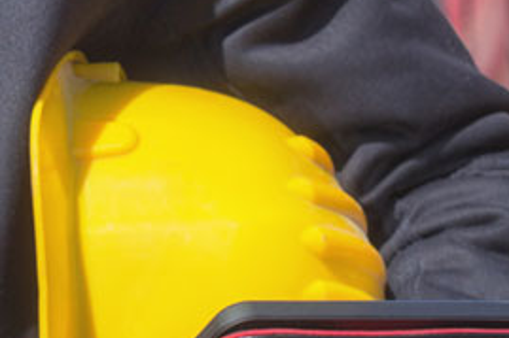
What's the depth to the yellow hard hat at pixel (175, 223)? Roughly is fine.

1.3 m.

